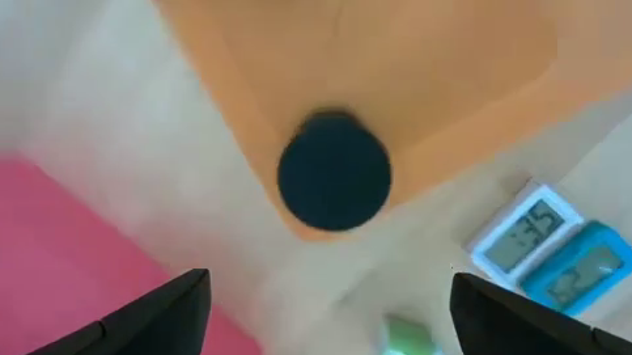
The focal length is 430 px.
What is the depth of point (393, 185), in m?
0.269
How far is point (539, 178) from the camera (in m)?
0.260
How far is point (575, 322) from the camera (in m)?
0.076
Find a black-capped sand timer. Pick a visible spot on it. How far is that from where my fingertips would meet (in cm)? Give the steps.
Where the fingertips would meet: pixel (328, 289), depth ≈ 11.0 cm
Black-capped sand timer: pixel (334, 172), depth ≈ 17.0 cm
Forward = object depth − fingertip depth = 17.0 − 11.0 = 6.0 cm
Right of the fingertips ≈ 0.8 cm
Down from the fingertips ≈ -3.6 cm
Straight-line distance = √(forward² + right² + down²) = √(6.0² + 0.8² + (-3.6)²) = 7.0 cm
